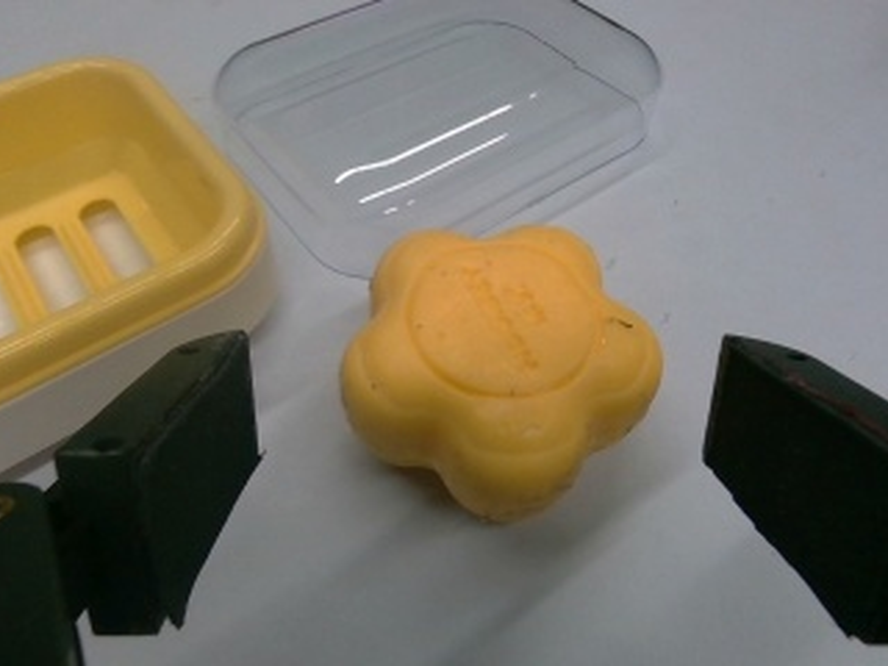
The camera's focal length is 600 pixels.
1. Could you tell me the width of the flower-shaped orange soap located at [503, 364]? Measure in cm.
6.1 cm.
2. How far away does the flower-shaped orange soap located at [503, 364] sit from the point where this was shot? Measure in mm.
111 mm.
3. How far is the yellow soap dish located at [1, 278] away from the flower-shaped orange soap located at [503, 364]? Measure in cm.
13.3 cm.
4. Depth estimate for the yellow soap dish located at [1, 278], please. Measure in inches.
6.1 in.
